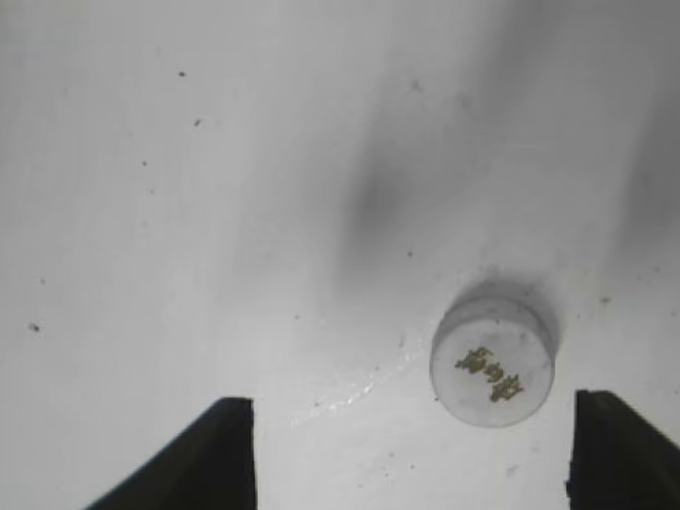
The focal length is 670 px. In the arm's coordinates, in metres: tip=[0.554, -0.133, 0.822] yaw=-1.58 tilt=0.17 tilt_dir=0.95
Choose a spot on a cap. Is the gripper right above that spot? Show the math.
Cap: at (492, 363)
Where the gripper would land: (433, 367)
Offset right in the image ≈ 0.013 m
Offset up in the image ≈ 0.002 m
Image right, in the arm's axes = (cos(yaw), sin(yaw)) = (cos(-1.58), sin(-1.58)) = (-0.009, -1.000)
Image up, in the arm's axes = (-sin(yaw), cos(yaw)) = (1.000, -0.009)
Move = offset right * image right + offset up * image up = 0.013 * (-0.009, -1.000) + 0.002 * (1.000, -0.009) = (0.002, -0.013) m
New position = tip + move = (0.554, -0.133) + (0.002, -0.013) = (0.556, -0.146) m
Length of the move = sqrt(0.002^2 + (-0.013)^2) = 0.013 m
Lined up (within 0.02 m)? 0.013 < 0.02, so yes
